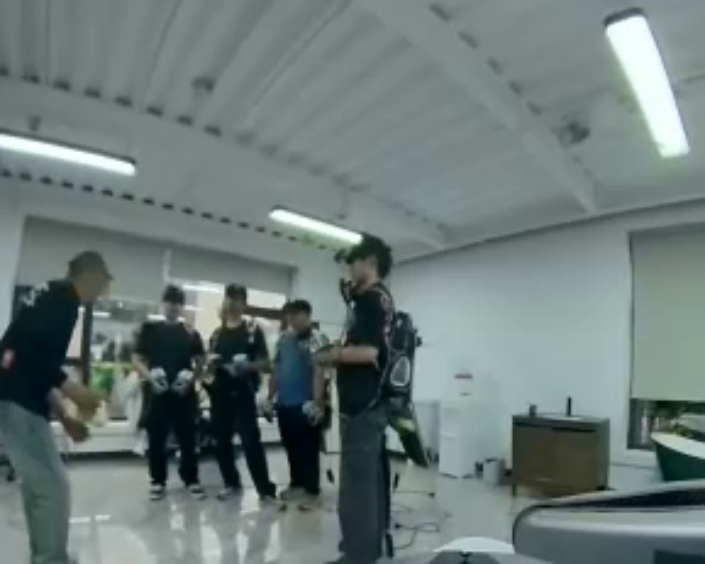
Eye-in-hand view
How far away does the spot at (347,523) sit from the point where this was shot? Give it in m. 1.660 m.
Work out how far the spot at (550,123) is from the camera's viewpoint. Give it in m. 2.400 m.
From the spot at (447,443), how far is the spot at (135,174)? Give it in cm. 416.9 cm.
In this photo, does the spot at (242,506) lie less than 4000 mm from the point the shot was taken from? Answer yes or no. Yes.
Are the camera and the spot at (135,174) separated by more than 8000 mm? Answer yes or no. No.
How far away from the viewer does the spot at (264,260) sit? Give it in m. 5.186 m.
